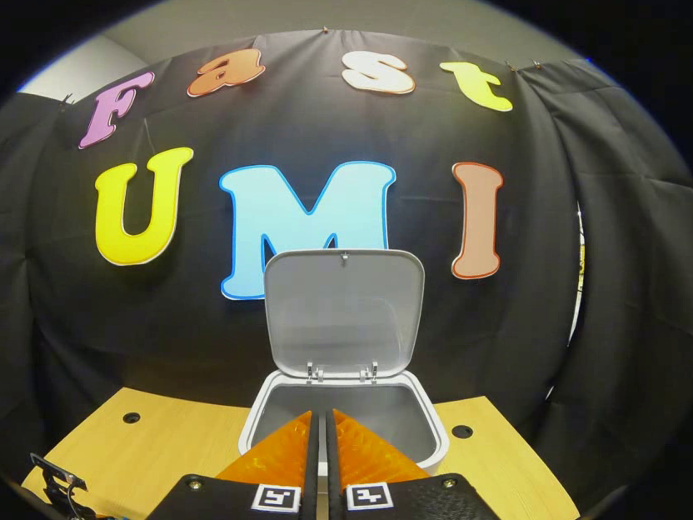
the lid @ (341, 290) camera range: 30.7 cm
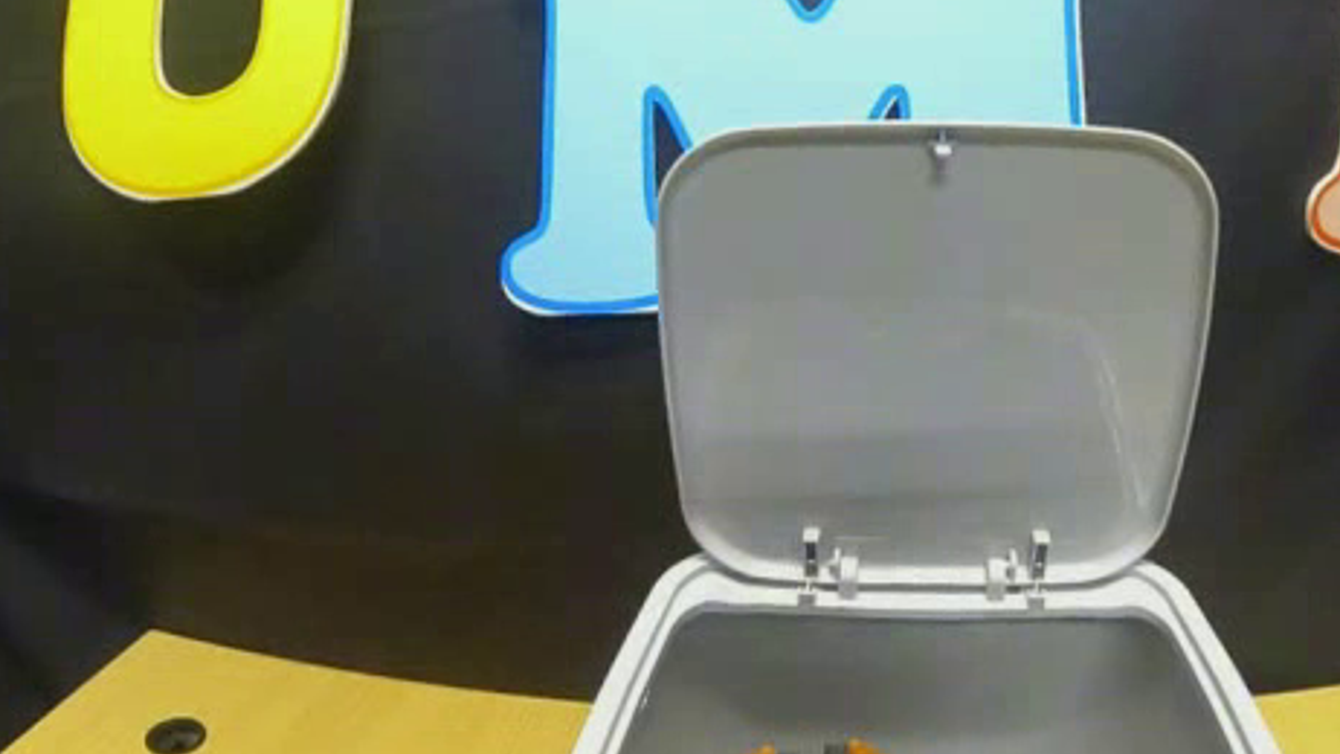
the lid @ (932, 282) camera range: 30.4 cm
